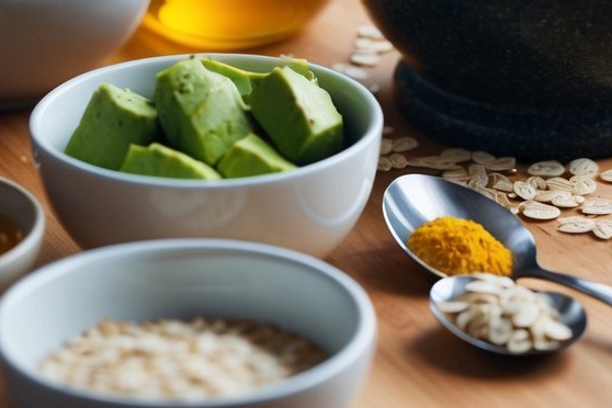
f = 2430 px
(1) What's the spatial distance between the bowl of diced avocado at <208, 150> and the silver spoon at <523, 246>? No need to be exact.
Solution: 12 cm
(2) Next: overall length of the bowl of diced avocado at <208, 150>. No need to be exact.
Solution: 12 cm
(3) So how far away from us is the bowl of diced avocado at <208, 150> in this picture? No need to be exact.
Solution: 84 cm
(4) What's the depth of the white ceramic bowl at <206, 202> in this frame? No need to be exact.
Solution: 81 cm
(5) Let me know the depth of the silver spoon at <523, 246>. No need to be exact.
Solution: 87 cm
